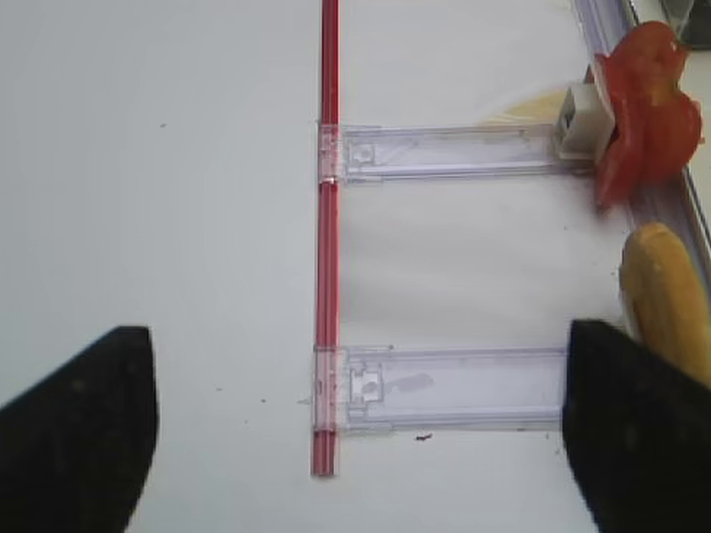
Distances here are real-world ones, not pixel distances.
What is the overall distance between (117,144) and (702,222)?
32.4 cm

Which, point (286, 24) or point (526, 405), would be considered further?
point (286, 24)

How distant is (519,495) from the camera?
1.030 feet

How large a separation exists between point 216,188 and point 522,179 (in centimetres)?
17.0

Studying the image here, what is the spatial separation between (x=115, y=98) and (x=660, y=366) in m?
0.40

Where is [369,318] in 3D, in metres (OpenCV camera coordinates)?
(0.007, 0.025, 0.355)

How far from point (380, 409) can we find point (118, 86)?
25.9 cm

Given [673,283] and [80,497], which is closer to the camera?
[80,497]

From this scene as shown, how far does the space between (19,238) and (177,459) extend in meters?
0.15

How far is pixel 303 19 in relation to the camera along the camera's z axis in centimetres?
45.8

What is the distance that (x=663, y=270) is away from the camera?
0.26m

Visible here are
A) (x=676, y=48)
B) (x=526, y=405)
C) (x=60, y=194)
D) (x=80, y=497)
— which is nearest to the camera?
(x=80, y=497)

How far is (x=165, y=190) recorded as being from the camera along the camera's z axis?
0.40 metres

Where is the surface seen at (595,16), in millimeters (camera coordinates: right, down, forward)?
(153, -160, 448)

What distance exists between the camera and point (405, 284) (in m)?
0.36

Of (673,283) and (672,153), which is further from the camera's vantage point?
(672,153)

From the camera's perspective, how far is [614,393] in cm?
10.1

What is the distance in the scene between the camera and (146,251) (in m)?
0.38

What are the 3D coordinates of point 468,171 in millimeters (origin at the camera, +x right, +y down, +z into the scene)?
(63, -53, 394)

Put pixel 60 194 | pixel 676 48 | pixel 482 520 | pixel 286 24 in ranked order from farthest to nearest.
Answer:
1. pixel 286 24
2. pixel 60 194
3. pixel 676 48
4. pixel 482 520

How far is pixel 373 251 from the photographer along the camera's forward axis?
37.2 centimetres

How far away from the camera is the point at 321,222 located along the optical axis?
0.38 m

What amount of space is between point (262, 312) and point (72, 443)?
0.27 m
